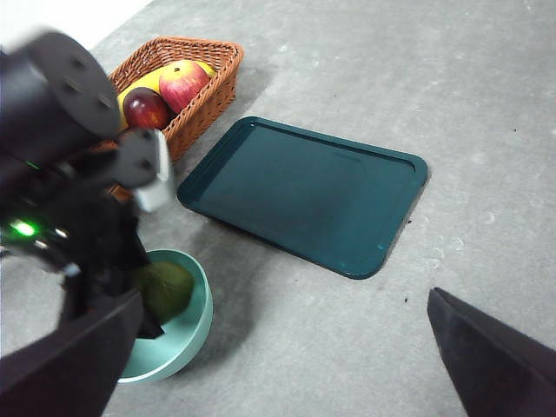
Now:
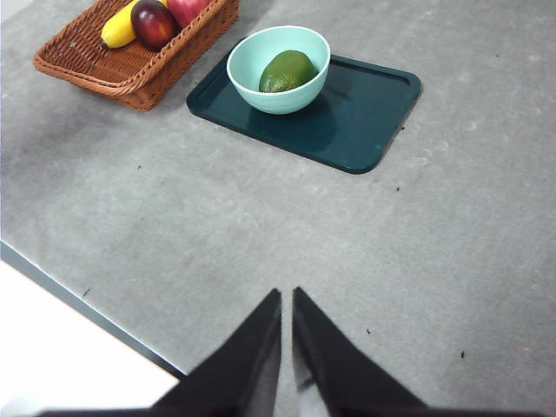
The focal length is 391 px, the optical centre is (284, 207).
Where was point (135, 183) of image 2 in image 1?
hidden
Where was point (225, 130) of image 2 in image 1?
[216, 225]
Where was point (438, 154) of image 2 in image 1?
[451, 254]
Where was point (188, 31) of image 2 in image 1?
[178, 122]
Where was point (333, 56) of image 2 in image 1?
[331, 138]
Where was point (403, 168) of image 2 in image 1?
[411, 273]
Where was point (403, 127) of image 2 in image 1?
[410, 220]
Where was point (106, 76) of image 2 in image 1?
hidden
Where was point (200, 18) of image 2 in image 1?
[190, 107]
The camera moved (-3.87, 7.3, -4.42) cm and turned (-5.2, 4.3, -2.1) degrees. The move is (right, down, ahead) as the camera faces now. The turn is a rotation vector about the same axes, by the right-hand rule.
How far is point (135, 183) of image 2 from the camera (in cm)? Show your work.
In image 1: hidden, so can't triangulate
Depth by eye ≈ 46.1 cm
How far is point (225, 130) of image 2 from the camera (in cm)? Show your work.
In image 1: (216, 225)
Lens distortion: small
Corrected for the turn = (216, 225) rotated by (5.2, -4.3, 2.1) degrees = (185, 186)
Shift in y = 186 − 130 = 56 px
Pixels from centre = 186 − 207 = -21 px
Depth = (focal length × move down − pixels from centre × move ahead) ÷ shift = (391 × 7.3 − (-21) × (-4.42)) ÷ 56 = (2854.3 − 92.82) ÷ 56 = 2761.48 ÷ 56 = 49.3 cm
